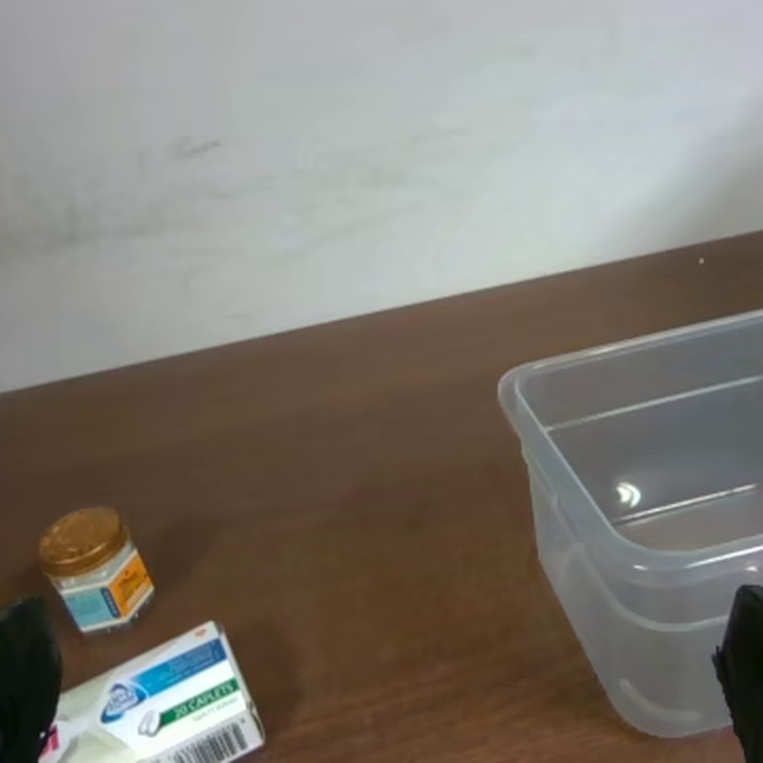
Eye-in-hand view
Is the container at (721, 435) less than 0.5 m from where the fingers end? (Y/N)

Y.

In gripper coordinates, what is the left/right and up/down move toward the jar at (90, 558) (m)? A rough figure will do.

Left 0.14 m, down 0.14 m.

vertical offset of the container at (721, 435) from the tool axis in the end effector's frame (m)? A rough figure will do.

Down 0.10 m.

